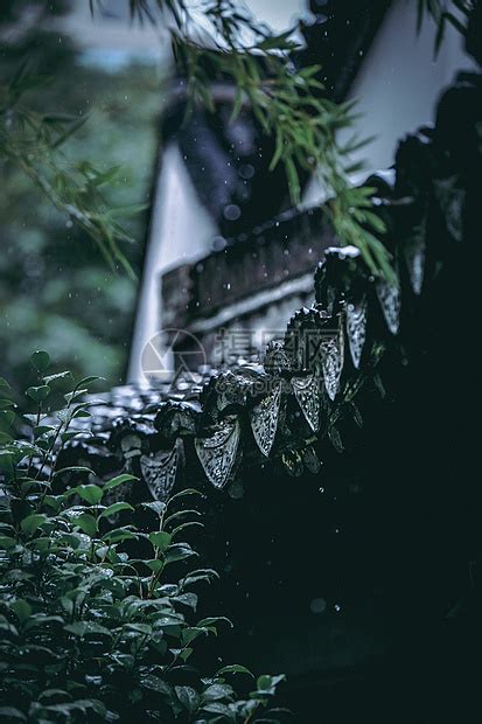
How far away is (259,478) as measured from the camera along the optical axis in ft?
12.3

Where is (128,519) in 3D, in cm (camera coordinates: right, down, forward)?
(-50, 71, 421)

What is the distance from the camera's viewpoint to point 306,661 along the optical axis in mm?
4543

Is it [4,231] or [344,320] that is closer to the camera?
[344,320]

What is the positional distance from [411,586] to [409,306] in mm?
1993

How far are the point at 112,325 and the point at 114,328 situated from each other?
0.10 metres

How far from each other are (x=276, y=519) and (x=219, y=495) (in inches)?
13.8

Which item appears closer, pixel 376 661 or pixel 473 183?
pixel 473 183

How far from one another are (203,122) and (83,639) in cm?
724

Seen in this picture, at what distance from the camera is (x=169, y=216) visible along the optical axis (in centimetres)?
952

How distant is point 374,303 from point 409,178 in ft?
1.24

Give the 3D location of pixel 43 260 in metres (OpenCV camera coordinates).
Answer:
(-3.23, -1.66, 15.32)

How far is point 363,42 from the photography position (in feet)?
21.7

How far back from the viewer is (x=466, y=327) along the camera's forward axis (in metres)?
2.79

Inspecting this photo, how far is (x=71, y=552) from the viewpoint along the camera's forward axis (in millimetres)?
2908

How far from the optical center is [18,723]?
2377 millimetres

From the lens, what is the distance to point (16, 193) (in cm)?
1505

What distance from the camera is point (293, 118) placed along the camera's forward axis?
117 inches

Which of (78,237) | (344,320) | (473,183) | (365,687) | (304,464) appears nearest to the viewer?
(473,183)

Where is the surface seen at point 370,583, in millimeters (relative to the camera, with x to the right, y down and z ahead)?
(617, 1053, 4449)

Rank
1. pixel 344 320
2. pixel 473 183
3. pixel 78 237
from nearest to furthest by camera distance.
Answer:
pixel 473 183
pixel 344 320
pixel 78 237

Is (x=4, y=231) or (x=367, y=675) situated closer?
(x=367, y=675)

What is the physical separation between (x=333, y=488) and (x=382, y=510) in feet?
1.33
